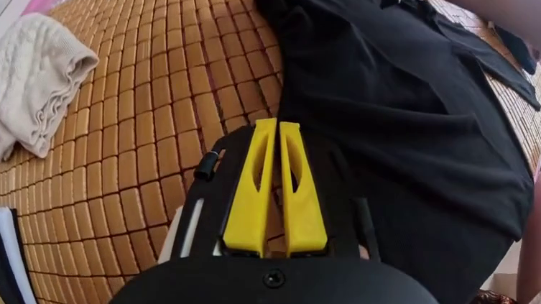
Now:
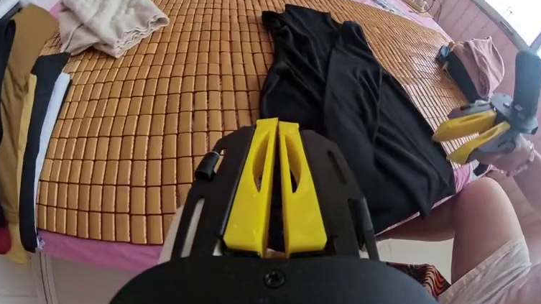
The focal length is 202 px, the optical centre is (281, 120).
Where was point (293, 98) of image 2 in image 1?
[363, 175]
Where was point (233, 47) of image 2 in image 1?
[216, 78]
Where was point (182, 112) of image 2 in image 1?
hidden
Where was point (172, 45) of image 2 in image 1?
[108, 107]
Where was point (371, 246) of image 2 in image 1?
on the gripper
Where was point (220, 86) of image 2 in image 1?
hidden
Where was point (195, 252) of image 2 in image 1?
on the gripper
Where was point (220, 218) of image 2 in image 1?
on the gripper
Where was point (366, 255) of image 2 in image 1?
on the gripper
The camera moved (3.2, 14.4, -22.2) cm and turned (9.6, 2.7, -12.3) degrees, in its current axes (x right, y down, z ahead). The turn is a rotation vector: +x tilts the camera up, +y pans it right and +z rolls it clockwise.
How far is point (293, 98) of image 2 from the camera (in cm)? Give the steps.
Same point in image 1: (363, 175)
Lens distortion: too large to triangulate
Depth ~ 40.1 cm
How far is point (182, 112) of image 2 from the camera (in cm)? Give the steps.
Same point in image 1: hidden, so can't triangulate
Depth ~ 32.9 cm
